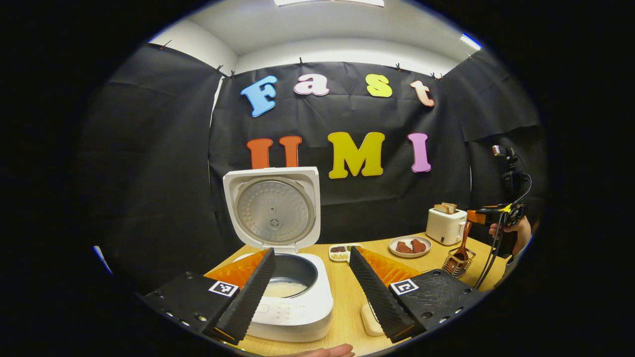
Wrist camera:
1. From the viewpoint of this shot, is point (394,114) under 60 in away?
yes
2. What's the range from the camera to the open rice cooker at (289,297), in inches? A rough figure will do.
approximately 7 in
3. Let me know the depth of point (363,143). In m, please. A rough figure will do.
approximately 0.82 m
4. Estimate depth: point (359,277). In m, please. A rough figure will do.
approximately 0.10 m
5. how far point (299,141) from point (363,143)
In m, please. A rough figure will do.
approximately 0.35 m
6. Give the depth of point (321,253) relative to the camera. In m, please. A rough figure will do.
approximately 0.60 m
